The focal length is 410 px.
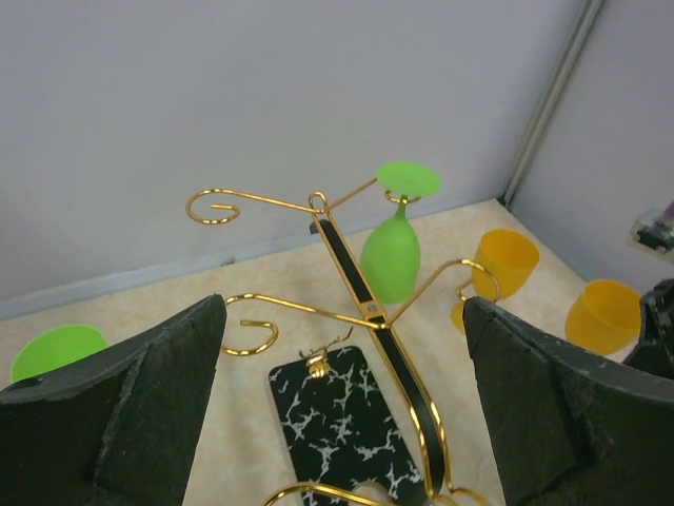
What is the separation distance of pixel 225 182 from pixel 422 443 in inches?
20.33

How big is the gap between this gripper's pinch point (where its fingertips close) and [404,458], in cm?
43.1

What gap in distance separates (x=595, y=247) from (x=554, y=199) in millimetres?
130

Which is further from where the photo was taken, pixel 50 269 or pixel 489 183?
pixel 489 183

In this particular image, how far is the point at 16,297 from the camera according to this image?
634 mm

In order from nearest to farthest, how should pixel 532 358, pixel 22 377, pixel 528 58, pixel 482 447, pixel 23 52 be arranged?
pixel 532 358 → pixel 22 377 → pixel 23 52 → pixel 482 447 → pixel 528 58

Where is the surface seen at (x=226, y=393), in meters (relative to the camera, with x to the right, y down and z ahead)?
(-0.159, 0.192, 0.562)

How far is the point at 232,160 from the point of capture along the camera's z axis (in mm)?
637

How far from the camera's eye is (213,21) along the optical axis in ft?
1.633

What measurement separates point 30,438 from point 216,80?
0.566 meters

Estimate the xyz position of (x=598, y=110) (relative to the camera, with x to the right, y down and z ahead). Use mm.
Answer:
(467, -261, 741)

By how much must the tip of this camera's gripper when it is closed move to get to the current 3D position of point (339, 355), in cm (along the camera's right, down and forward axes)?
(-0.5, 12.9, 44.7)

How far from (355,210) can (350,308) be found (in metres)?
0.220

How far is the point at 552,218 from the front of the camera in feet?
2.911

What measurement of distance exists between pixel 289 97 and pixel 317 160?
12.7 centimetres

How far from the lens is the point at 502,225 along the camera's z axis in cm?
88.4

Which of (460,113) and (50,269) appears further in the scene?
(460,113)

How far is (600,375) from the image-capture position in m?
0.077

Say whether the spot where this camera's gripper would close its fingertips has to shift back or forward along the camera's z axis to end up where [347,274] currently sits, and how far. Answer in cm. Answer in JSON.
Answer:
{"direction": "forward", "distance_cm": 21.2}

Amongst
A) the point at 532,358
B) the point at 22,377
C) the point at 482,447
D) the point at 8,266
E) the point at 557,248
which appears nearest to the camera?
the point at 532,358

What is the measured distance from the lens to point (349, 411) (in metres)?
0.539

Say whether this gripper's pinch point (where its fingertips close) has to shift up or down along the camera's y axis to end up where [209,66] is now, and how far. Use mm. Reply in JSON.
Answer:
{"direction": "up", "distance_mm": 262}

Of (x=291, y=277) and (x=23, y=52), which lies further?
(x=291, y=277)

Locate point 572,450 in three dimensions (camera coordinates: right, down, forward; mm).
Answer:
(44, 38, 78)

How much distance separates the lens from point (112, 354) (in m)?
0.092

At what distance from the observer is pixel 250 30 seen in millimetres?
521

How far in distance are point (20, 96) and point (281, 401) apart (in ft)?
1.574
